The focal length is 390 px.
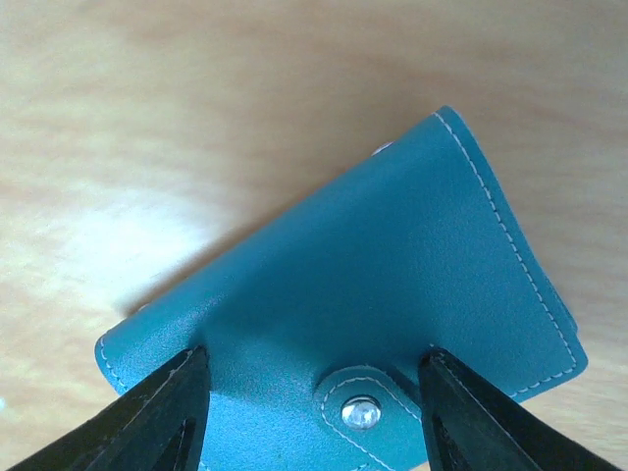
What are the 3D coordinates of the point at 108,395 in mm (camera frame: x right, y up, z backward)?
(-65, -52, -122)

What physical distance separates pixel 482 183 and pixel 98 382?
124 millimetres

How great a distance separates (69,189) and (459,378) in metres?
0.102

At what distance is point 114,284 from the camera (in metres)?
0.107

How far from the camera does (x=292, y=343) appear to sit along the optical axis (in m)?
0.091

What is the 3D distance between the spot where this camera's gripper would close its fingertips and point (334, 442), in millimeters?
22

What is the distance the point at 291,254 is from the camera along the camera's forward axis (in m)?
0.086

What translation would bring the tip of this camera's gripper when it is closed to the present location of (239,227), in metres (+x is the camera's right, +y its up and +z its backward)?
(-0.019, 0.035, -0.004)

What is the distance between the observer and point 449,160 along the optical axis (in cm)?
8.0

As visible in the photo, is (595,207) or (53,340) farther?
(53,340)

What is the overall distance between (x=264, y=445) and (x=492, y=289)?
70 millimetres

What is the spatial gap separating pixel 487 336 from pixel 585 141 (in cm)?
5.0

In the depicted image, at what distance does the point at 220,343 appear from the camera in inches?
3.64

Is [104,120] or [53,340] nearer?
[104,120]

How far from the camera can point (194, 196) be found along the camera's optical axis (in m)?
0.097

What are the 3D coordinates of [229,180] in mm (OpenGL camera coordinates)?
(-20, 13, -95)

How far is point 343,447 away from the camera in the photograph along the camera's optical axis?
10.0cm

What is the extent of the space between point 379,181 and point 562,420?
0.100 meters

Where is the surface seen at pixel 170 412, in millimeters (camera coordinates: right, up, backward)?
(-27, -35, -74)

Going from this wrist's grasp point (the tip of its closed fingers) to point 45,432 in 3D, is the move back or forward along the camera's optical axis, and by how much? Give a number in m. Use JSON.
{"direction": "forward", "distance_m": 0.033}

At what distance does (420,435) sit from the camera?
0.097m

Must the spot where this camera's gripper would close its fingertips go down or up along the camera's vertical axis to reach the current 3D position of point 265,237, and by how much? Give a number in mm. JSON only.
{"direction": "up", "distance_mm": 33}

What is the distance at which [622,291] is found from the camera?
101mm

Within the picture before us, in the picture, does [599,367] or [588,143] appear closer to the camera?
[588,143]

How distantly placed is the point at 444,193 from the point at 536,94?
0.031 meters
